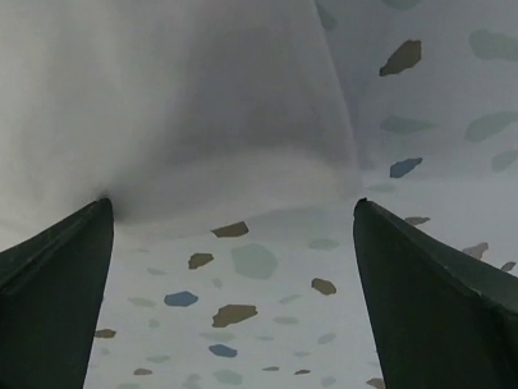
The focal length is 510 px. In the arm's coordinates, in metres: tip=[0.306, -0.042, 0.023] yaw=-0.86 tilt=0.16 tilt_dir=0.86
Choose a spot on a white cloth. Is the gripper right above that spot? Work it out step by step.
White cloth: pixel (68, 18)
Going straight down, the gripper lands at: (233, 170)
Gap right in the picture ≈ -0.042 m
Gap up in the picture ≈ 0.053 m
Picture right, in the arm's axes = (cos(yaw), sin(yaw)) = (cos(-0.86), sin(-0.86)) = (0.652, -0.758)
Picture up, in the arm's axes = (-sin(yaw), cos(yaw)) = (0.758, 0.652)
Move = gap right * picture right + gap up * picture up = -0.042 * (0.652, -0.758) + 0.053 * (0.758, 0.652) = (0.013, 0.066) m
Goal = tip + move = (0.306, -0.042) + (0.013, 0.066) = (0.319, 0.024) m
Length of the move = sqrt(0.013^2 + 0.066^2) = 0.067 m
Lined up (within 0.02 m)? 0.067 >= 0.02, so no
